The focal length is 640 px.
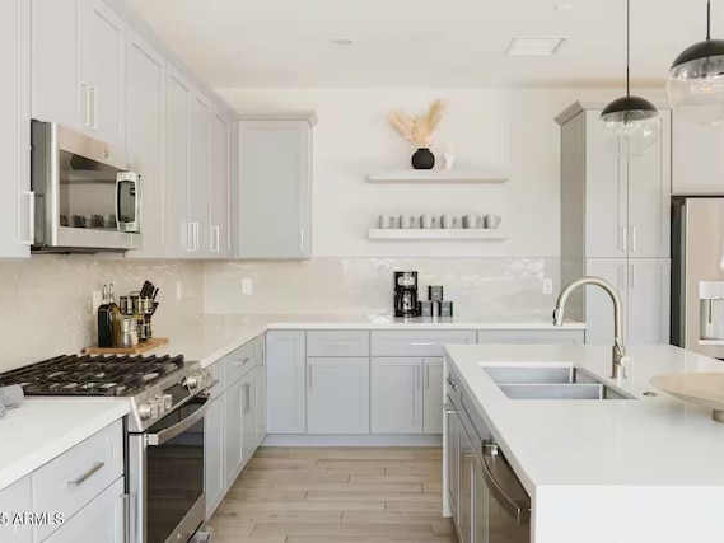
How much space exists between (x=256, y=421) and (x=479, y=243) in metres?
2.16

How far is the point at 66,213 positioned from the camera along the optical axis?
212 cm

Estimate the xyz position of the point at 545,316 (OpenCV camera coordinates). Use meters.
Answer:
(1.40, 0.34, 4.87)

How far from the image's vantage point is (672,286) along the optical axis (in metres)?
4.39

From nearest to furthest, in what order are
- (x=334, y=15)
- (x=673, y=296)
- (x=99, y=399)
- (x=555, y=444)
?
1. (x=555, y=444)
2. (x=99, y=399)
3. (x=334, y=15)
4. (x=673, y=296)

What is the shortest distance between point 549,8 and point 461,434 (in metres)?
2.27

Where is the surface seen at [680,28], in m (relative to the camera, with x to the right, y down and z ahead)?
(1.81, -1.38, 3.61)

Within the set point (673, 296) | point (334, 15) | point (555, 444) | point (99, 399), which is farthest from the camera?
point (673, 296)

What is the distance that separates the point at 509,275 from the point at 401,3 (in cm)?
239

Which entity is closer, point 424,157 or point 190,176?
point 190,176

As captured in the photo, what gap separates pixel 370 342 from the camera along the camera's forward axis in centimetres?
440

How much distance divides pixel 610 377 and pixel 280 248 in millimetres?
2887

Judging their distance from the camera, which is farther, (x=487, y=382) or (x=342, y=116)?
(x=342, y=116)

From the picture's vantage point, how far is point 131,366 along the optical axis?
100 inches

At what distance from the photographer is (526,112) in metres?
4.94

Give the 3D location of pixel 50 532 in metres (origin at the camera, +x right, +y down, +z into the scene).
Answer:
(-0.75, 0.62, 1.56)

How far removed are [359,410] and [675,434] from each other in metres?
3.04

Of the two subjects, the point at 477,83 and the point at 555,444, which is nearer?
the point at 555,444

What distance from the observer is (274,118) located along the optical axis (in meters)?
4.68

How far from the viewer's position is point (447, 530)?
3.11m

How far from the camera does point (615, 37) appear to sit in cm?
376

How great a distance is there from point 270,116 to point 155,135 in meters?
1.65

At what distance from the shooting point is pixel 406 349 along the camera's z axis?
4404mm
